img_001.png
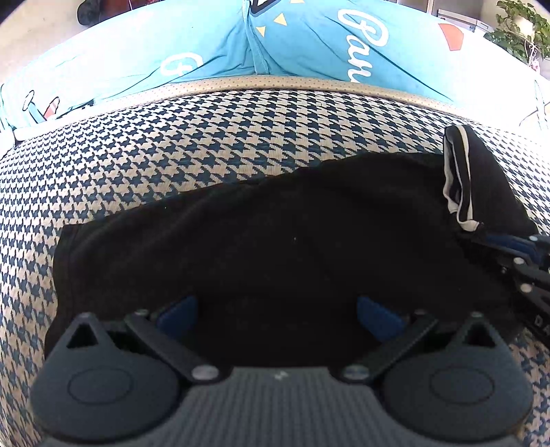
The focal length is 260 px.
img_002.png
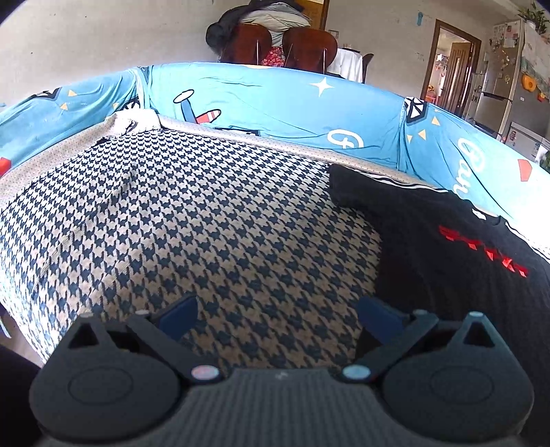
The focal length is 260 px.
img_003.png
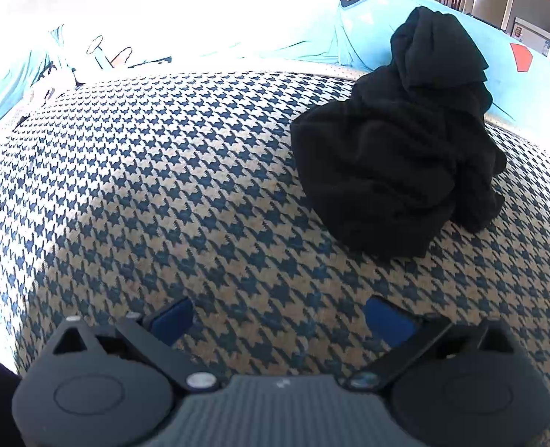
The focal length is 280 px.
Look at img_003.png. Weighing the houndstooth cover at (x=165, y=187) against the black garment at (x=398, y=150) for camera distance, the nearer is the black garment.
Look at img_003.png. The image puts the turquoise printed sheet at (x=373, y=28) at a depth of 34.1 centimetres.
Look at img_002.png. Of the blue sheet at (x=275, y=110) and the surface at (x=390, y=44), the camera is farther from the surface at (x=390, y=44).
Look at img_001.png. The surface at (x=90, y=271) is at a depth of 14.4 centimetres.
